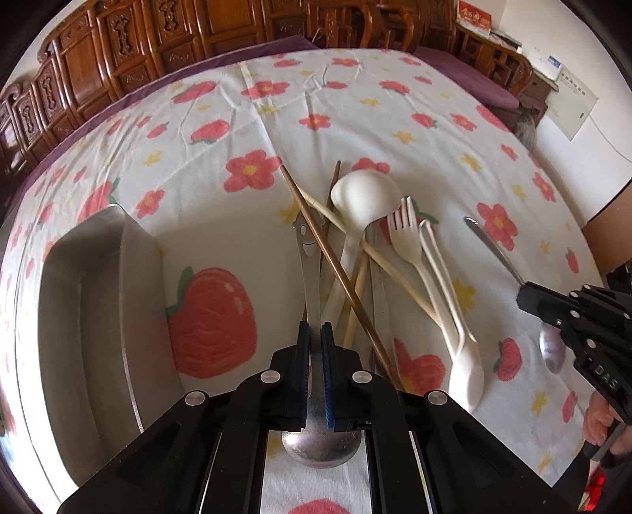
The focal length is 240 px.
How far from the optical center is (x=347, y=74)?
297mm

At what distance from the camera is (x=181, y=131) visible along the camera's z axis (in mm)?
239

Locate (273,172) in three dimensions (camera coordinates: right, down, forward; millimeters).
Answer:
(-37, -86, 204)

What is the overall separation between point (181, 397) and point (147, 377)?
0.036 m

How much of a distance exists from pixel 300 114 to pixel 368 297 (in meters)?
0.221

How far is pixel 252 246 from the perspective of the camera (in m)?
0.175

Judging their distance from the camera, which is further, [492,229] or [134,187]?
[134,187]

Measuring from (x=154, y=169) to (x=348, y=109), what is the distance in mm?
239

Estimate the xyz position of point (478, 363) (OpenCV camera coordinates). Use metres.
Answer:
(0.109, 0.063, 0.127)

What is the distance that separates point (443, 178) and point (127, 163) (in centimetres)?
37.6

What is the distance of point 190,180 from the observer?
0.203 metres

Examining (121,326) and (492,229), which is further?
(492,229)

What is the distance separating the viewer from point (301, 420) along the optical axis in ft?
0.221

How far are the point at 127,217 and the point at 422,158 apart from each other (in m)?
0.267

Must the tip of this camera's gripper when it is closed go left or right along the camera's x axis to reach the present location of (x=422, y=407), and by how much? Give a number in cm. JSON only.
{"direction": "right", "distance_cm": 3.6}

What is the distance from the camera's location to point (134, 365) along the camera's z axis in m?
0.094

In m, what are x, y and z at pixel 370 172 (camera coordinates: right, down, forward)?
(0.041, -0.073, 0.169)

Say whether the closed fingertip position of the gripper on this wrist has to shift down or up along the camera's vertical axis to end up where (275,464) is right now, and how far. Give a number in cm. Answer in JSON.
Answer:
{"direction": "down", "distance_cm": 9.0}

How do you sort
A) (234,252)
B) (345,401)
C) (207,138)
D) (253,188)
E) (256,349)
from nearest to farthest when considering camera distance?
1. (345,401)
2. (256,349)
3. (234,252)
4. (253,188)
5. (207,138)

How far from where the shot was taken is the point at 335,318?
0.478 feet

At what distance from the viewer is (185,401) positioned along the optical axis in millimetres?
63

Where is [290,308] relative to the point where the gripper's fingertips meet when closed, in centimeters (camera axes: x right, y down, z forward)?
(-1.6, -0.9, 2.7)

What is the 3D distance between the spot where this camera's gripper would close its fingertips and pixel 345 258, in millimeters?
57

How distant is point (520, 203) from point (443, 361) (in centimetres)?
21.3

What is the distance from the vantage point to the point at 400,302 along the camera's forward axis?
0.159 meters

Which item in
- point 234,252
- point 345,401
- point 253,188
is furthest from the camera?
point 253,188

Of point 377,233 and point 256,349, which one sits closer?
point 256,349
